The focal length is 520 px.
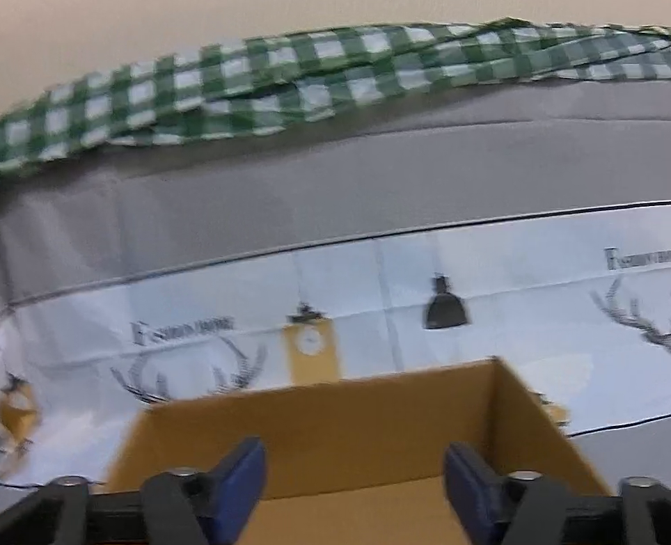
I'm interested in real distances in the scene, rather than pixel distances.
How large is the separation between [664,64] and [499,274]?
0.448m

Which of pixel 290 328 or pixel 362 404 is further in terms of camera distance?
pixel 290 328

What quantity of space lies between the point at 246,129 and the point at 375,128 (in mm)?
157

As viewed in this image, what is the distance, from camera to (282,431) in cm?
38.5

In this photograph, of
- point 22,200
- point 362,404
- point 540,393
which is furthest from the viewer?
point 22,200

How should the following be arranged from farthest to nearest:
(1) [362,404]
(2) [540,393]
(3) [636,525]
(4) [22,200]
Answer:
(4) [22,200] → (2) [540,393] → (1) [362,404] → (3) [636,525]

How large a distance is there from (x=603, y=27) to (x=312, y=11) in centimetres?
44.1

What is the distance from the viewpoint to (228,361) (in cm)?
62.7

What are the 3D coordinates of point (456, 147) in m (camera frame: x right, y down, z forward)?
(0.152, -0.161, 0.636)

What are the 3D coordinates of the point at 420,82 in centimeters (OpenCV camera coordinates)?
(10.4, -24.2, 62.1)

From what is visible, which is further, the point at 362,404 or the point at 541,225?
the point at 541,225

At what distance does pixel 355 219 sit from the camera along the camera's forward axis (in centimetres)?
63.4

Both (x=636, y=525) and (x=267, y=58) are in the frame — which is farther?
(x=267, y=58)

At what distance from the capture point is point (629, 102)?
641 millimetres

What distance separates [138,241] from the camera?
0.624 metres

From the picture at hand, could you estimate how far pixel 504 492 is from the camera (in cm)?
8.7

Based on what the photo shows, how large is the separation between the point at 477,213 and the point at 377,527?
16.38 inches

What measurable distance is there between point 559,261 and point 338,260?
285 mm

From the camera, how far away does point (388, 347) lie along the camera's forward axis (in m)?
0.618

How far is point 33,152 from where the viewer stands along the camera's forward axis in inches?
23.16

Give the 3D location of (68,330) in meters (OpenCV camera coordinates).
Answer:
(-0.343, 0.067, 0.603)

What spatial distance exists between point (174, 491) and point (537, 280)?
616mm

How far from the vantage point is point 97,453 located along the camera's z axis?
0.534 metres
